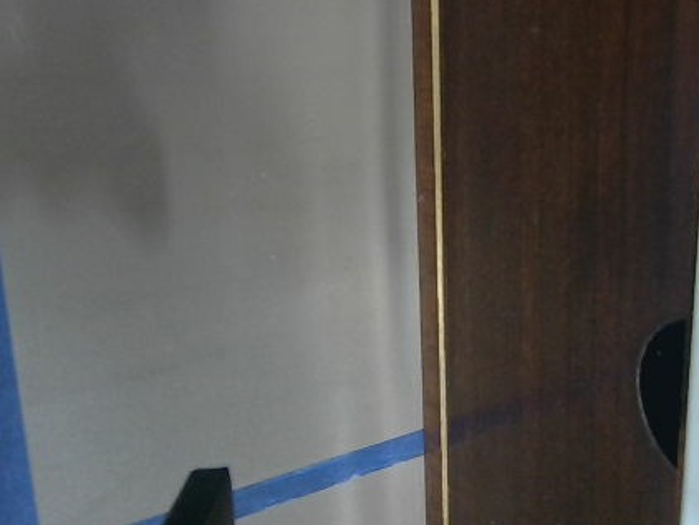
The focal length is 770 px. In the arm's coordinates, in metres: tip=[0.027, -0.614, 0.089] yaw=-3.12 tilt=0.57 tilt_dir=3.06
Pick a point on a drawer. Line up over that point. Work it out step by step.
Drawer: at (564, 136)
Going straight down, the gripper lands at: (282, 351)
Error right in the picture: about 0.048 m
Error up in the picture: about 0.067 m
Picture right, in the arm's axes = (cos(yaw), sin(yaw)) = (cos(-3.12), sin(-3.12)) = (-1.000, -0.022)
Picture up, in the arm's axes = (-sin(yaw), cos(yaw)) = (0.022, -1.000)
Move = error right * picture right + error up * picture up = 0.048 * (-1.000, -0.022) + 0.067 * (0.022, -1.000) = (-0.047, -0.068) m
Target = tip + move = (0.027, -0.614) + (-0.047, -0.068) = (-0.020, -0.682) m
Distance to move = sqrt((-0.047)^2 + (-0.068)^2) = 0.083 m
Lined up before the move (within 0.02 m)? 0.083 >= 0.02, so no
